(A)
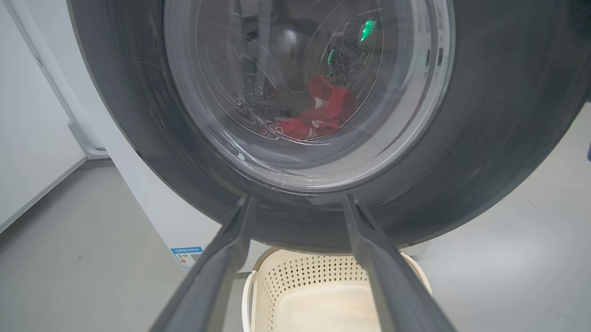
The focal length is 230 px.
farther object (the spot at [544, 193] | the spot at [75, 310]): spot at [544, 193]
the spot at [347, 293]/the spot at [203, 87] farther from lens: spot at [347, 293]
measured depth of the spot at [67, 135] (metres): 0.820
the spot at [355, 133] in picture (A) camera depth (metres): 0.336
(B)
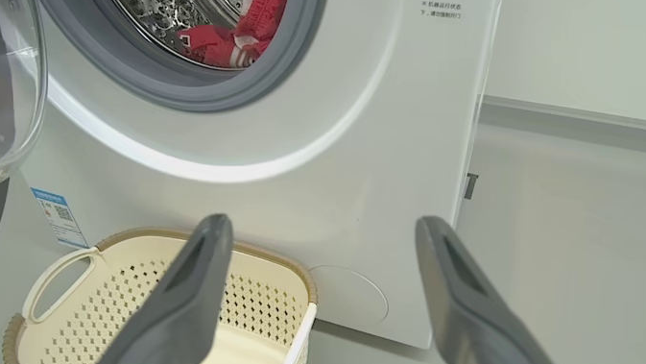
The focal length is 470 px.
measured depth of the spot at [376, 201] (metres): 0.434
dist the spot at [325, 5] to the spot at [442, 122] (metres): 0.126
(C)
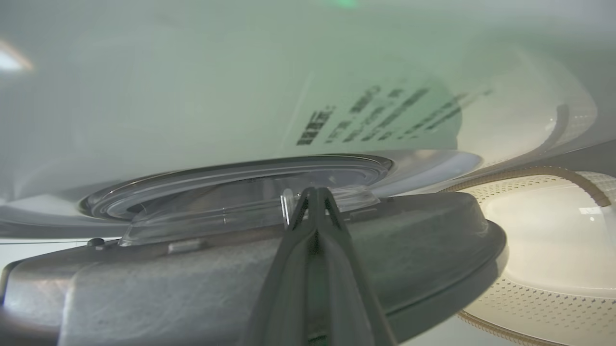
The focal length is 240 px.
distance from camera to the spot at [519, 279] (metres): 0.385
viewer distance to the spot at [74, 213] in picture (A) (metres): 0.738
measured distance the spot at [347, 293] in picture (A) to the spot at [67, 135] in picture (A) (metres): 1.098
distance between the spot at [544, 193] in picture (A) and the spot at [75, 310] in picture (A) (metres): 1.302
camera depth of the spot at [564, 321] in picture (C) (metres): 0.314
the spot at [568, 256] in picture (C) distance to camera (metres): 0.331
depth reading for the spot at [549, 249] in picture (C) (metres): 0.350
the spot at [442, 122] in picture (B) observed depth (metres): 0.369
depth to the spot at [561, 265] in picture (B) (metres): 0.684
